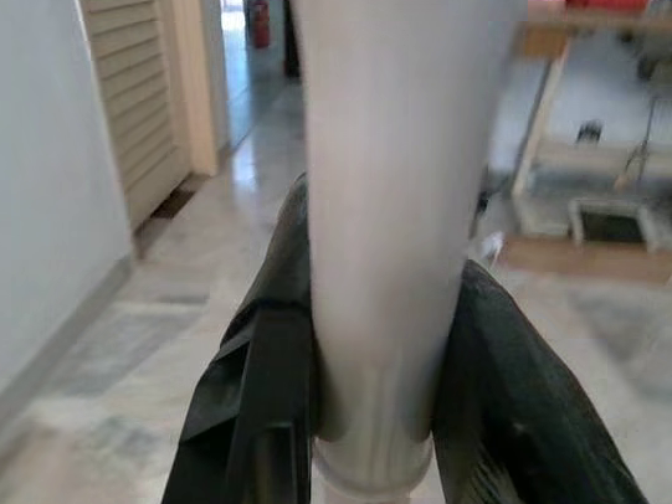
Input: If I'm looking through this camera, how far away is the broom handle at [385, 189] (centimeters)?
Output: Estimated at 5.8 cm.
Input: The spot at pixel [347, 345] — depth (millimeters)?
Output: Its depth is about 70 mm.
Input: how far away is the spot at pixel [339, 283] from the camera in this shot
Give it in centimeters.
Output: 6.6 cm.
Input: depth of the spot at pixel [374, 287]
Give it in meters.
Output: Depth: 0.064 m.
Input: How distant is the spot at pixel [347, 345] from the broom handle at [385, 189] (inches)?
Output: It's about 1.0 in.
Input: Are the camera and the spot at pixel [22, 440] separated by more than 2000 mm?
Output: no
